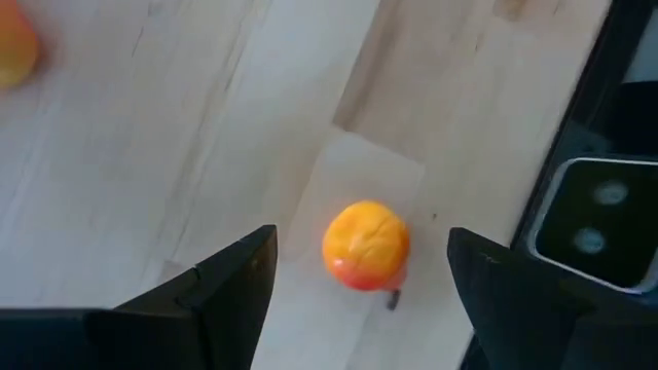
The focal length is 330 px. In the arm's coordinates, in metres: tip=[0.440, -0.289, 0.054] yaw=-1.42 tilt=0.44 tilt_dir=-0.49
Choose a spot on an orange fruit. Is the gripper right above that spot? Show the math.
Orange fruit: pixel (366, 235)
Spot straight below the gripper: (358, 244)
Gap right in the picture ≈ 0.002 m
Gap up in the picture ≈ 0.003 m
Picture right, in the arm's axes = (cos(yaw), sin(yaw)) = (cos(-1.42), sin(-1.42)) = (0.150, -0.989)
Picture up, in the arm's axes = (-sin(yaw), cos(yaw)) = (0.989, 0.150)
Move = gap right × picture right + gap up × picture up = 0.002 × (0.150, -0.989) + 0.003 × (0.989, 0.150) = (0.003, -0.002) m
Goal = tip + move = (0.440, -0.289) + (0.003, -0.002) = (0.443, -0.291) m
Length of the move = √(0.003² + (-0.002)²) = 0.004 m
Lined up (within 0.02 m)? 0.004 < 0.02, so yes
